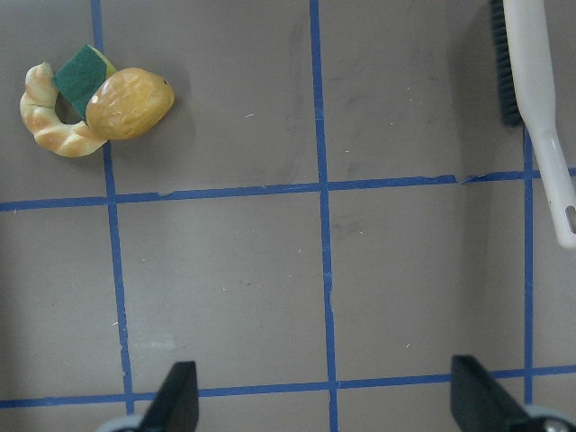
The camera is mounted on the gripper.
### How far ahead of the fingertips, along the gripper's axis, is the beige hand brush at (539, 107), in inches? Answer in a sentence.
Along where the gripper points, the separation between its tips and the beige hand brush at (539, 107) is 11.1 inches.

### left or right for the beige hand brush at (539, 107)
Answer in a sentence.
To center on the beige hand brush at (539, 107), the arm must translate right.

